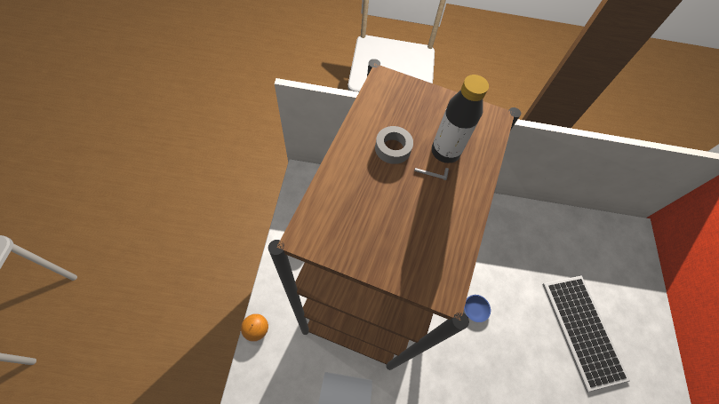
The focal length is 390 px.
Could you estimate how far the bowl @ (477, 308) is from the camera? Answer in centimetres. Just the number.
112.0

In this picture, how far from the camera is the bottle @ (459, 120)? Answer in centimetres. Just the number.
48.9

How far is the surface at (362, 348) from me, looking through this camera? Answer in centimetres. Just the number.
104.1

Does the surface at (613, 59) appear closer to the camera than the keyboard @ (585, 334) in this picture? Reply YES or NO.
NO

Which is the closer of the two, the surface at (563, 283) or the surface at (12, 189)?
surface at (563, 283)

